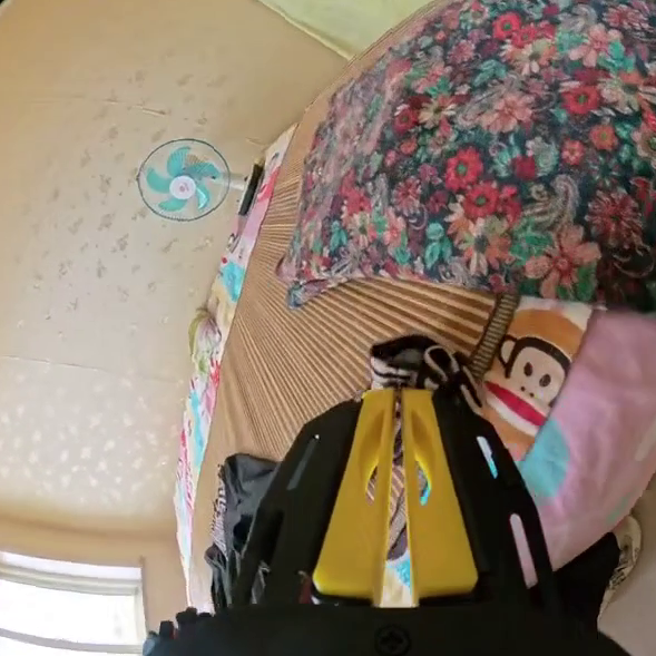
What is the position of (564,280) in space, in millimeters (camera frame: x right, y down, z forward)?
(159, -42, 179)

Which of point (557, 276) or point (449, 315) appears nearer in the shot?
point (557, 276)

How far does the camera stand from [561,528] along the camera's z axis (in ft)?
0.53

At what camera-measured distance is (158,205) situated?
1.50 meters

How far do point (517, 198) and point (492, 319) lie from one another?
10.4cm

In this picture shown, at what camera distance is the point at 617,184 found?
5.81 inches

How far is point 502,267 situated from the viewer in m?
0.23

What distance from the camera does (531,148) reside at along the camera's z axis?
0.21 m

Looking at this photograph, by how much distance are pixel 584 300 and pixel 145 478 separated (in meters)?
2.67

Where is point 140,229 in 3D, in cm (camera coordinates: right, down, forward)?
(-104.4, -58.0, 161.7)

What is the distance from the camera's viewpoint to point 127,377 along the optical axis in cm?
182.6

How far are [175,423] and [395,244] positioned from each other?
2.15 meters

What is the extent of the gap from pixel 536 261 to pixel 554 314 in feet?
0.14

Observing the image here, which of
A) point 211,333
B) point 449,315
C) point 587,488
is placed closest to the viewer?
point 587,488

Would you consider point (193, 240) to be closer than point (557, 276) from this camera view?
No

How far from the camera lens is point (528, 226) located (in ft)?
0.68

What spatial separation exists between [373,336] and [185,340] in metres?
1.78

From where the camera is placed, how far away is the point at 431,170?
0.30 metres

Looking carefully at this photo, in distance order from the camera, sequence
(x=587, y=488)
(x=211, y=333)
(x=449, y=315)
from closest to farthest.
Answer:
(x=587, y=488), (x=449, y=315), (x=211, y=333)

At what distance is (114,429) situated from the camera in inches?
73.17

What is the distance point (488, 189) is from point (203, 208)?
5.444 ft

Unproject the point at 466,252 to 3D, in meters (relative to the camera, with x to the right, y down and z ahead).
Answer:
(0.118, -0.072, 0.261)

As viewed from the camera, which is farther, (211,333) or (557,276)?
(211,333)
